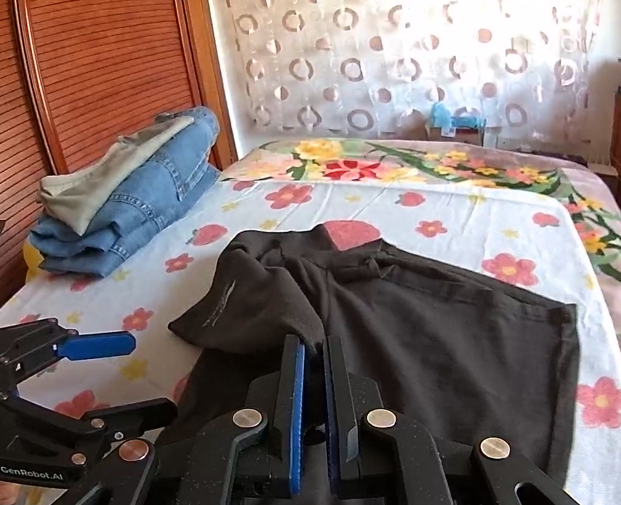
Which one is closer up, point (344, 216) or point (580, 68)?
Point (344, 216).
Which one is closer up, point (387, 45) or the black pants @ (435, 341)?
The black pants @ (435, 341).
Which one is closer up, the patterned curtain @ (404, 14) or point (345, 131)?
The patterned curtain @ (404, 14).
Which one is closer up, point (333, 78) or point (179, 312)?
Point (179, 312).
